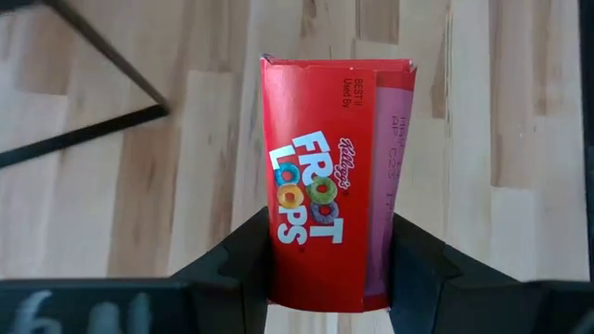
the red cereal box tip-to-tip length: 65 millimeters
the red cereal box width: 33 millimeters
